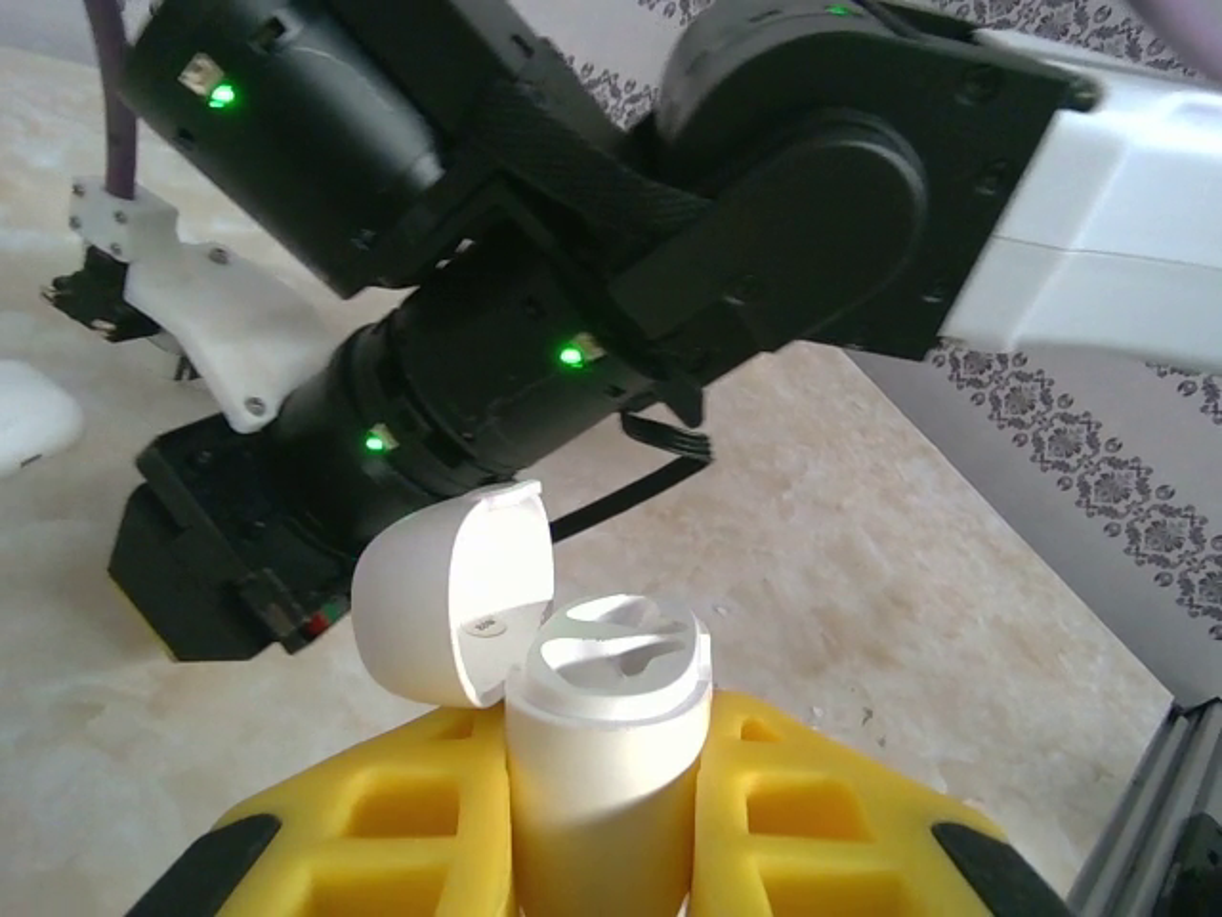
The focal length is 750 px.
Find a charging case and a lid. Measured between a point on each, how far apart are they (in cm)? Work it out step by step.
Charging case: pixel (596, 812), depth ≈ 7.0 cm
Lid: pixel (449, 602), depth ≈ 7.1 cm
Difference across the image ≈ 2.4 cm
Depth difference = 7.1 - 7.0 = 0.1 cm
Straight-line distance = √(difference across the image² + depth difference²) = √(2.4² + 0.1²) = 2.4 cm
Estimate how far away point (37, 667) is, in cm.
23.8
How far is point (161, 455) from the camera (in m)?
0.186
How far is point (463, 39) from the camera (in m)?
0.137
